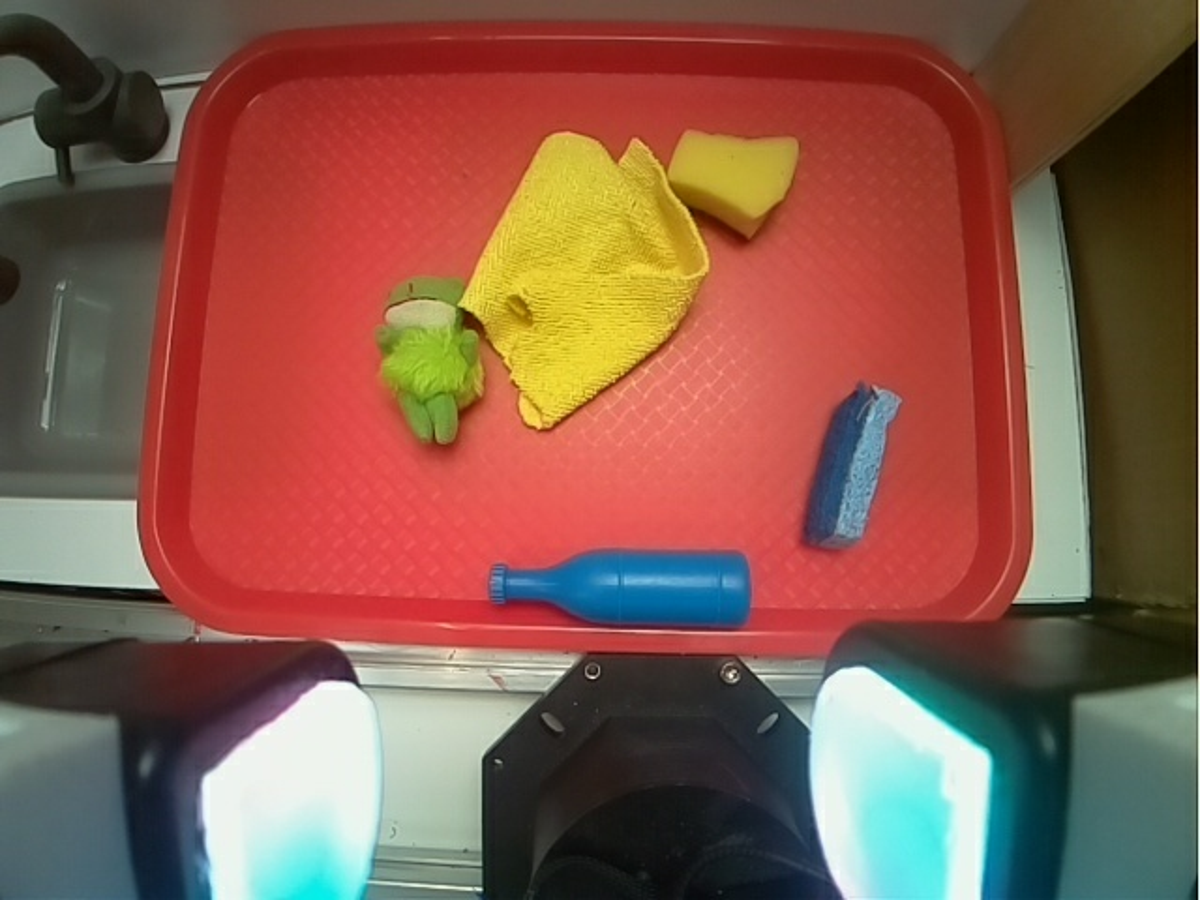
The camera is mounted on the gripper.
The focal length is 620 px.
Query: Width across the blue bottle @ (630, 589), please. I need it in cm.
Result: About 3.1 cm, judging by the image.
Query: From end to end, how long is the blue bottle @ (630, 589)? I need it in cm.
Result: Estimated 11.3 cm.
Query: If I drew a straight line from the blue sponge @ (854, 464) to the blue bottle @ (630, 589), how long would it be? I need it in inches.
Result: Estimated: 4.3 in.
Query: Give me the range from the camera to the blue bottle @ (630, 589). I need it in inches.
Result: 10.3 in or so.
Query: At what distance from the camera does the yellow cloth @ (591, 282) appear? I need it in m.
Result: Close to 0.294 m.
